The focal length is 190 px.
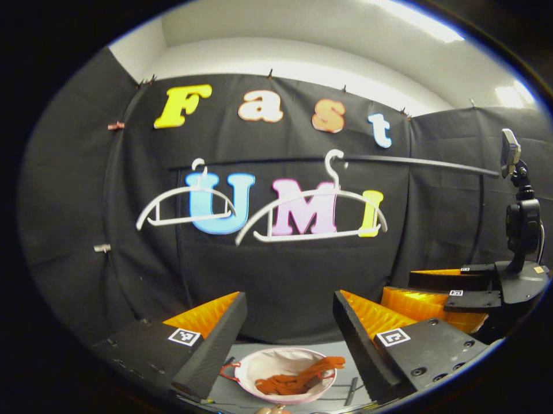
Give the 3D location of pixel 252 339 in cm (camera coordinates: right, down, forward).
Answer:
(-16.4, 90.1, 82.9)

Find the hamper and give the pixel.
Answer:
(268, 361)

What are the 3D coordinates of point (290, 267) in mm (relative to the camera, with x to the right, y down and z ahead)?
(62, 332, 840)

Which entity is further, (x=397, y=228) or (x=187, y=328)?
(x=397, y=228)

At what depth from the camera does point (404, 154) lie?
856 millimetres

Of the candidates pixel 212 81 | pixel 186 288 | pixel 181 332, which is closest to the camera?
pixel 181 332

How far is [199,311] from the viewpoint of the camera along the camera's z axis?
104 mm

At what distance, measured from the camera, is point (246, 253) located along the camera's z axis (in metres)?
0.812

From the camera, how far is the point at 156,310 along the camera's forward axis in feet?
2.575

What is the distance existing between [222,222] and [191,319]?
2.382ft

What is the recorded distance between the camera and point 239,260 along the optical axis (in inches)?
31.83

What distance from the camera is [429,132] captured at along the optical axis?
2.369 feet

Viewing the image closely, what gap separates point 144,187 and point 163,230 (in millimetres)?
268

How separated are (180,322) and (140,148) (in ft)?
3.346

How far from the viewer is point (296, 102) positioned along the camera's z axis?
0.842m

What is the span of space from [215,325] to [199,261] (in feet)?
2.617

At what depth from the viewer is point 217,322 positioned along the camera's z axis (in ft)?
0.302

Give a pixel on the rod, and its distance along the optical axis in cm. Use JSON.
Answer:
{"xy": [412, 161], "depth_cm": 27.0}

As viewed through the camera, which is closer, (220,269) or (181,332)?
(181,332)
